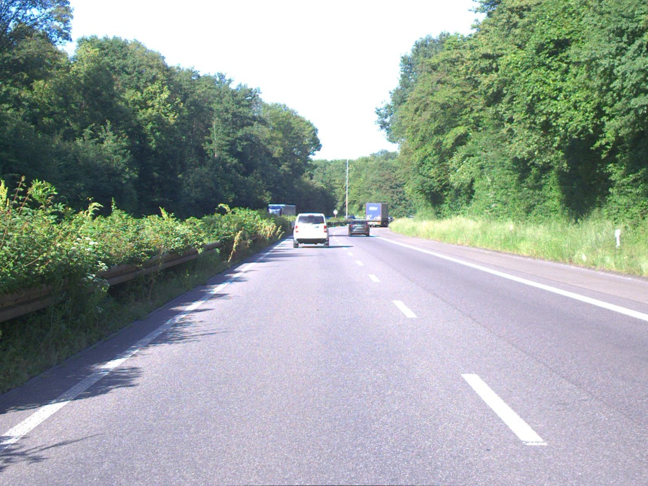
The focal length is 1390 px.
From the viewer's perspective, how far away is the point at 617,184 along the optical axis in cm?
5701

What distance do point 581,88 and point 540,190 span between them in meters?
24.4

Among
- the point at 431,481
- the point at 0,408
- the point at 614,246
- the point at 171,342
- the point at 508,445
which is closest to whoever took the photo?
the point at 431,481

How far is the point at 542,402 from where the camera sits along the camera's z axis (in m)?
11.2

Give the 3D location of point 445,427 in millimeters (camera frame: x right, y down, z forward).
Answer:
(878, 1328, 10026)

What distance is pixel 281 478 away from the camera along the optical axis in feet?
26.4

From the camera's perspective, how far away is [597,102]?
50.3 metres

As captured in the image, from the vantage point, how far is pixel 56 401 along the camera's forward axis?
11160 mm

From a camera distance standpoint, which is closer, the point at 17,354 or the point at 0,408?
the point at 0,408

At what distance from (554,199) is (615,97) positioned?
75.4ft

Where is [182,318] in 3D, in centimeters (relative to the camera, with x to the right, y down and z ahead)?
(-204, 109, 2006)

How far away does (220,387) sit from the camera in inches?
483

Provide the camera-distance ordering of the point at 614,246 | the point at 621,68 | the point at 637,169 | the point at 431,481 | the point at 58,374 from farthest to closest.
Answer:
the point at 637,169, the point at 621,68, the point at 614,246, the point at 58,374, the point at 431,481

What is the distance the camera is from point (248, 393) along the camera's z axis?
11.8m

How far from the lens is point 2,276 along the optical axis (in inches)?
500

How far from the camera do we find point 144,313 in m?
20.2

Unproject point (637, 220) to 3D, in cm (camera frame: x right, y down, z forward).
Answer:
(1111, -81, 4918)

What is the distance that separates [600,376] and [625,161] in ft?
135

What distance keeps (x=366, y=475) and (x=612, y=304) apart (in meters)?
16.3

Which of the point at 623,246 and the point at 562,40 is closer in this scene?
the point at 623,246

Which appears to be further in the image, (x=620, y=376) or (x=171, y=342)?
(x=171, y=342)

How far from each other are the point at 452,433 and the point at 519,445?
711mm

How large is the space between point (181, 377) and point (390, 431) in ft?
11.6
